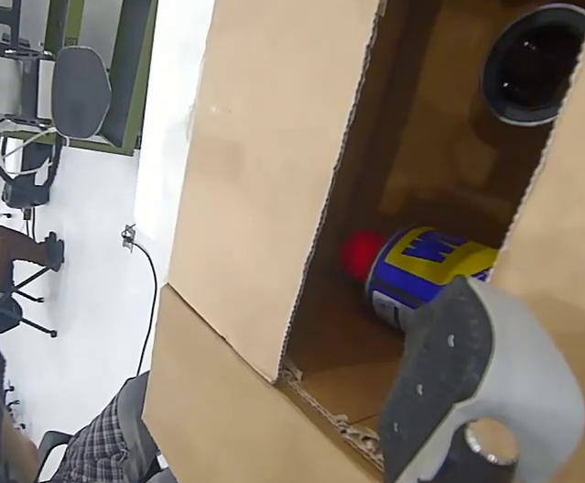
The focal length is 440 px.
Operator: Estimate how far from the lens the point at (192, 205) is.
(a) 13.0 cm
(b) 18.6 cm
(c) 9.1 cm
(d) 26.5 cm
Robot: d
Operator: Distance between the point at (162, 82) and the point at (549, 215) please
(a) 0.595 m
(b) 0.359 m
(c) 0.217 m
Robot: a
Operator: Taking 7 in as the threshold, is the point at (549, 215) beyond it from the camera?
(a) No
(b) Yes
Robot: a
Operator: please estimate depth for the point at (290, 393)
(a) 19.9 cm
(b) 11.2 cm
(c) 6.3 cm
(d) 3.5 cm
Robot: a
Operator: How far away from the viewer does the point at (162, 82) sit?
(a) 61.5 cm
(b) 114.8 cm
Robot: a
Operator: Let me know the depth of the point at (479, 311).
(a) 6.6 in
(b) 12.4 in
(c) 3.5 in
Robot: c
